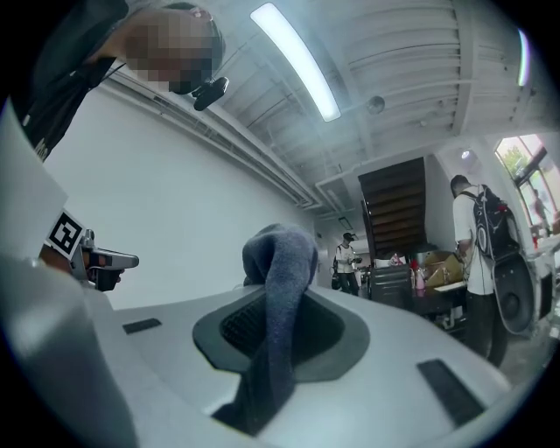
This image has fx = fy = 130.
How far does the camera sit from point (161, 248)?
83.5 cm
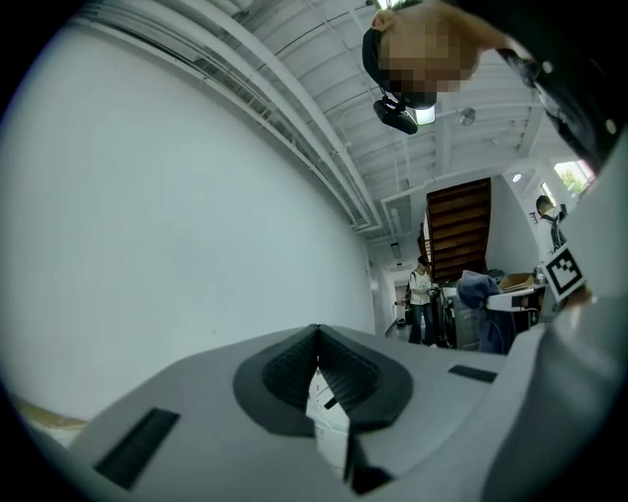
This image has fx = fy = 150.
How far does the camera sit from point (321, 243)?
150.5 cm
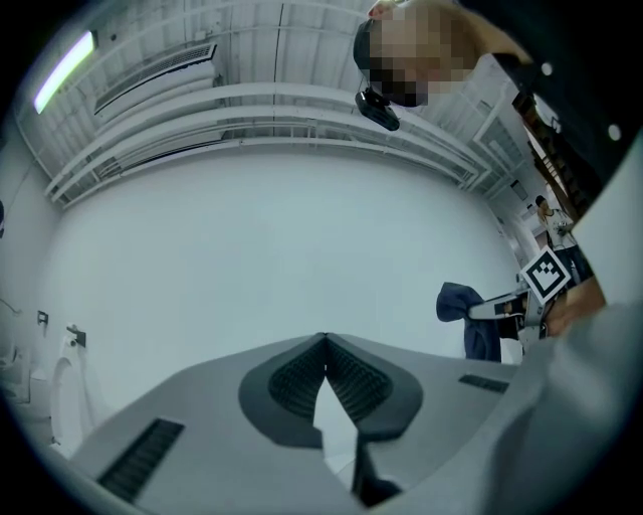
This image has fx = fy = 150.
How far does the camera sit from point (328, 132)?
107.5 cm
